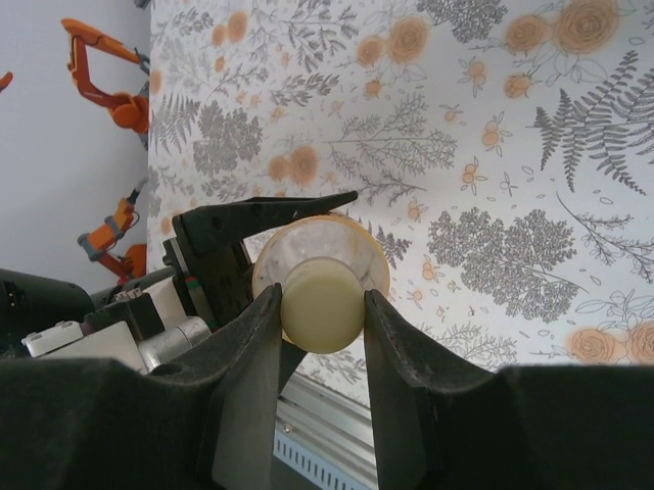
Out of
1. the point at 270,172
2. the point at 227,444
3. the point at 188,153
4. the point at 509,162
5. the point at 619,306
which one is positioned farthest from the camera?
the point at 188,153

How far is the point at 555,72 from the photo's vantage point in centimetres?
30.4

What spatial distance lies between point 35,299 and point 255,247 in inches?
12.94

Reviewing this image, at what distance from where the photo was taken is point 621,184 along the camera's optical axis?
0.284 meters

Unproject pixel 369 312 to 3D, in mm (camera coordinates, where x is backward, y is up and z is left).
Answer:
(-130, -22, -13)

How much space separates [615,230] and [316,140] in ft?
0.980

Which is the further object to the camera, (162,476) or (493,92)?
(493,92)

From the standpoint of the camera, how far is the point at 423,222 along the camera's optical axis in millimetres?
382

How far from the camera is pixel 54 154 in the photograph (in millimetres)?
643

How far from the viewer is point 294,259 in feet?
0.542

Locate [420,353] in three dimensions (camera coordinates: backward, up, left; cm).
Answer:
(-8.5, -2.3, -1.9)

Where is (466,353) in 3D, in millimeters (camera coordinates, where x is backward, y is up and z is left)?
(-365, -101, -125)

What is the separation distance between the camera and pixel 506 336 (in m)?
0.341

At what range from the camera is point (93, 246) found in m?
0.715

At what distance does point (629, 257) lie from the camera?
0.931 ft

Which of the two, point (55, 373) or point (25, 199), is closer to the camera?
point (55, 373)

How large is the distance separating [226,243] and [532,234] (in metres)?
0.247

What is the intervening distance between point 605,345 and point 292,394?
0.353 metres

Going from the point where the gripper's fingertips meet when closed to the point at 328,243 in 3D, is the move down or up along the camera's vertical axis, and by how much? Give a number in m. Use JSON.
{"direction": "up", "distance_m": 0.019}

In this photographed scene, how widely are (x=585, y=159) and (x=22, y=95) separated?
0.735 meters

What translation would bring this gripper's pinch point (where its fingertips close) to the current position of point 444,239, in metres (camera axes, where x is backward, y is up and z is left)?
(-0.222, 0.023, -0.108)

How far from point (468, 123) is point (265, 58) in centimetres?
28.1

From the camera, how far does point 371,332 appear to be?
0.126 metres

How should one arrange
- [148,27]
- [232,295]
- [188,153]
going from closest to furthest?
[232,295] < [188,153] < [148,27]

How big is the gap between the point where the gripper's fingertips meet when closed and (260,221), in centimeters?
9.1

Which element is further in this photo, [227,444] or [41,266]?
[41,266]

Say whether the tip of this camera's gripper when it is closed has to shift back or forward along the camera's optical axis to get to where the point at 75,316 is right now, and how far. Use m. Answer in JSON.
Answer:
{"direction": "forward", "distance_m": 0.061}
